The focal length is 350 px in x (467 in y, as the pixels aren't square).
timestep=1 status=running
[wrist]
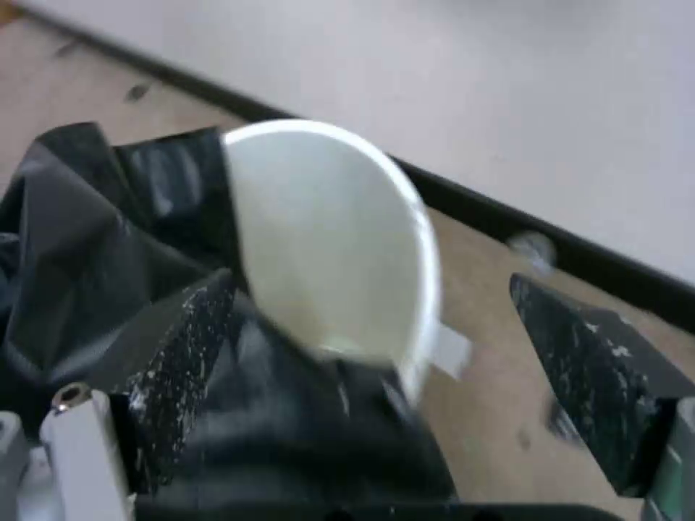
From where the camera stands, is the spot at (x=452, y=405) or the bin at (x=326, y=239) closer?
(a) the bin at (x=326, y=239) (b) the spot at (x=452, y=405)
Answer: (a) the bin at (x=326, y=239)
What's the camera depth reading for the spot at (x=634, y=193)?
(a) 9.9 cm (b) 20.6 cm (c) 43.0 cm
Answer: (c) 43.0 cm
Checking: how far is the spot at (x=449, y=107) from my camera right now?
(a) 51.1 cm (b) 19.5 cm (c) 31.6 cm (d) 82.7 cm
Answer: (a) 51.1 cm
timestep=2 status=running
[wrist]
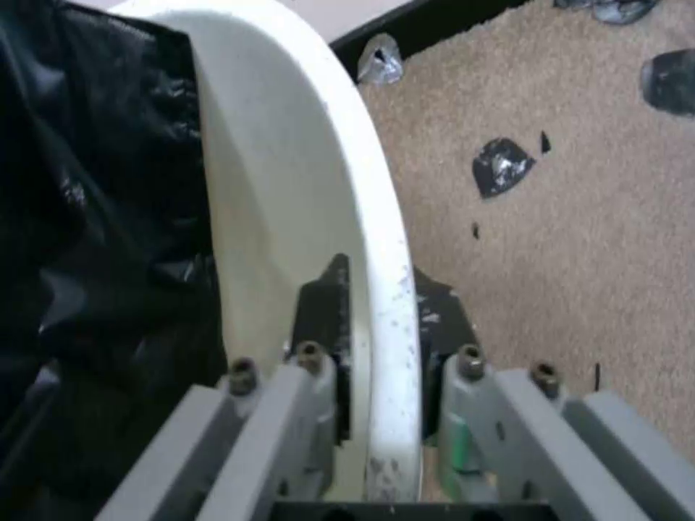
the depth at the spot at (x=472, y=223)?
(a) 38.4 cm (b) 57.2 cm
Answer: (a) 38.4 cm
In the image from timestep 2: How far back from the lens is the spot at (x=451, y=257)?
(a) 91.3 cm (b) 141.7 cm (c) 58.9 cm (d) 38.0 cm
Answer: (d) 38.0 cm
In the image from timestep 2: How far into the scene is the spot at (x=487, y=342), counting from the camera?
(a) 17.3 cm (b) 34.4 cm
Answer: (b) 34.4 cm
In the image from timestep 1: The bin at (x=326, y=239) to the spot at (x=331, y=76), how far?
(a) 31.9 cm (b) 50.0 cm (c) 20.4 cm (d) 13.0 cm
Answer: (a) 31.9 cm
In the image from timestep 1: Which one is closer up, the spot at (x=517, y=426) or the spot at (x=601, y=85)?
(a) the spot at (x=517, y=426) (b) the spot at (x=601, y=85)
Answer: (b) the spot at (x=601, y=85)
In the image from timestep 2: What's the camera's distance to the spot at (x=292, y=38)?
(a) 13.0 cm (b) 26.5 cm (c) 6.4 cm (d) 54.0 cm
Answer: (a) 13.0 cm
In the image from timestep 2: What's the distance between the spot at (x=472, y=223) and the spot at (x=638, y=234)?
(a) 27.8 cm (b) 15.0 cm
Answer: (b) 15.0 cm
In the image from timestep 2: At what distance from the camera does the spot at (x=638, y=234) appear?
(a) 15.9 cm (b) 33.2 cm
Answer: (b) 33.2 cm
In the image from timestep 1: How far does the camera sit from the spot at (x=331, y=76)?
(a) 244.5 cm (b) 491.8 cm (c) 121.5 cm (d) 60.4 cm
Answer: (d) 60.4 cm
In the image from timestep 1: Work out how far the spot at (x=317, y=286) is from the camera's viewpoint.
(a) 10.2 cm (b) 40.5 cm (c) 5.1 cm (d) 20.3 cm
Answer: (b) 40.5 cm
